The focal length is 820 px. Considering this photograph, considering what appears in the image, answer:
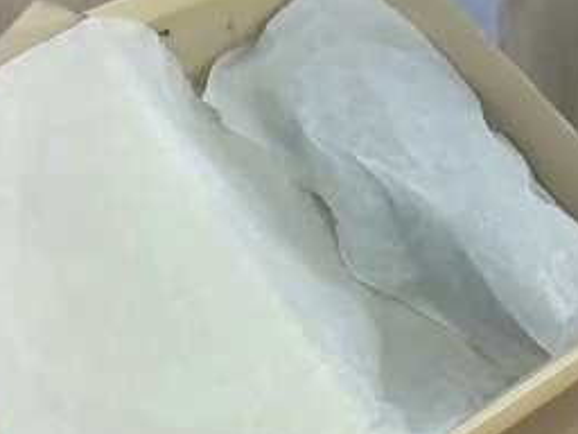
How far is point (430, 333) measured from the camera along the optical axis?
47.3 cm

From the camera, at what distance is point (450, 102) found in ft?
1.489

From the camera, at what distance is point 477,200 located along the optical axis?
43.3 centimetres

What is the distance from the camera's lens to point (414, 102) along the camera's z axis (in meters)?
0.459
